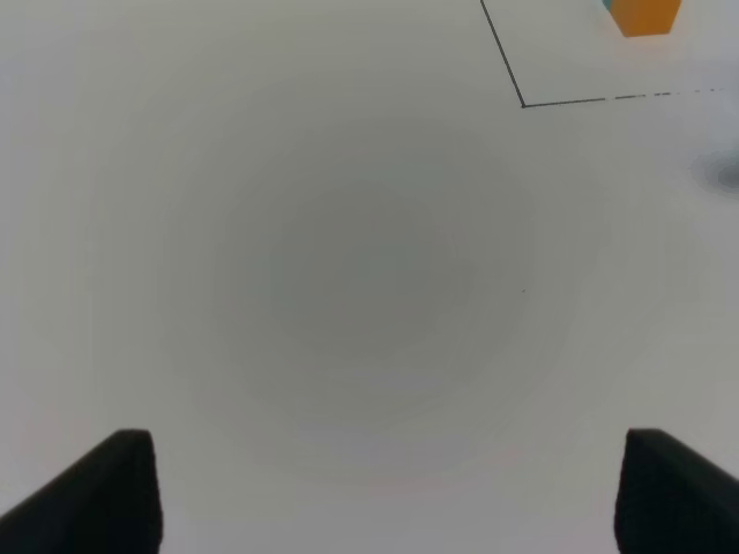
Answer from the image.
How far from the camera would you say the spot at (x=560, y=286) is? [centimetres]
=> Approx. 43.3 cm
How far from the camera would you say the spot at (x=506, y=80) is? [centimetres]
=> Approx. 55.6 cm
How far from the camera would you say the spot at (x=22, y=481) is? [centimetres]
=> Approx. 35.0 cm
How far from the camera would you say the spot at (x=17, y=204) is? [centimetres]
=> Approx. 46.4 cm
